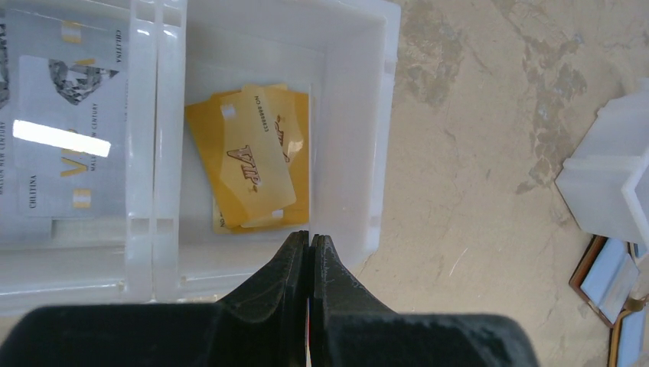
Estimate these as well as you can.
1. Which is further into the scene, the surface at (403, 70) or the surface at (227, 51)?
The surface at (403, 70).
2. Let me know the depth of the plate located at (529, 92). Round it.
No plate in view, so I can't say.
